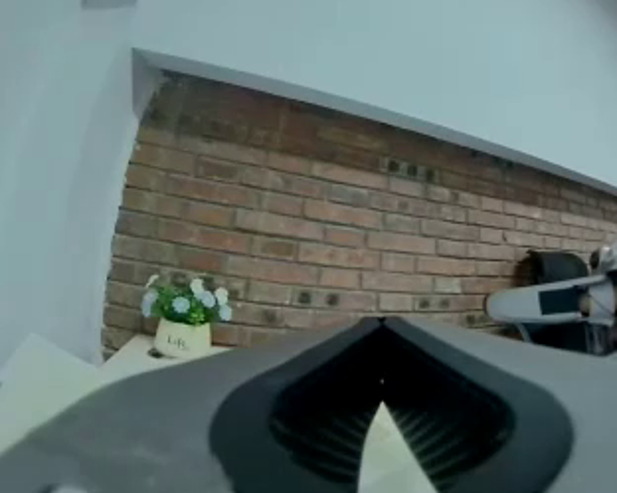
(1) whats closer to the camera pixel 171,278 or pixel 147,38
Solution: Pixel 147,38
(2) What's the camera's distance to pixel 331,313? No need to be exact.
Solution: ~841mm
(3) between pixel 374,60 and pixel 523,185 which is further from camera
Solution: Pixel 523,185
